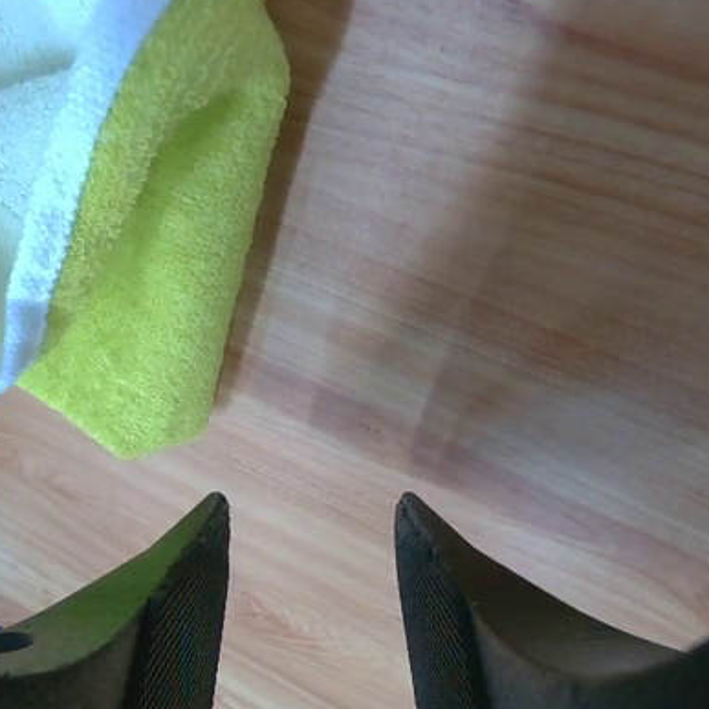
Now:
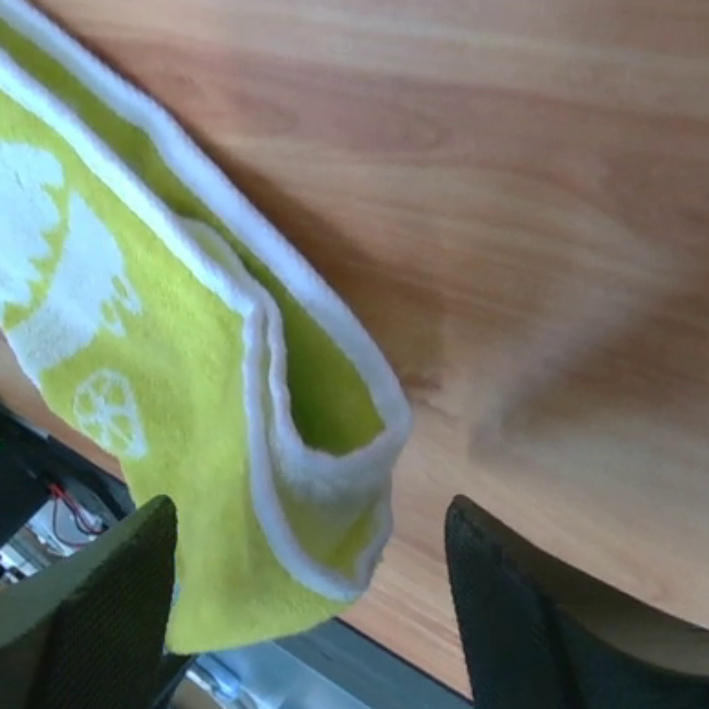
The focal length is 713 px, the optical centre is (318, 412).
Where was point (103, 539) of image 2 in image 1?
on the gripper
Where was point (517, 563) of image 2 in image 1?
on the gripper
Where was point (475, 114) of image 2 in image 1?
[628, 540]
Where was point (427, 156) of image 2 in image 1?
[573, 543]
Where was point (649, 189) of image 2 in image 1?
out of view
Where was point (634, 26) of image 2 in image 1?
out of view
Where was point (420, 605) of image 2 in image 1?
out of view
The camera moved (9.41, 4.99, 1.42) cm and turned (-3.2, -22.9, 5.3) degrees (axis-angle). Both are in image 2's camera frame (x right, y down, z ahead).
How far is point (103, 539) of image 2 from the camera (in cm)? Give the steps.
Same point in image 1: it moves with the camera, so can't triangulate
Estimated depth ≈ 11.1 cm
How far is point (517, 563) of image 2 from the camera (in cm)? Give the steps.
Same point in image 1: it moves with the camera, so can't triangulate
Estimated depth ≈ 10.2 cm
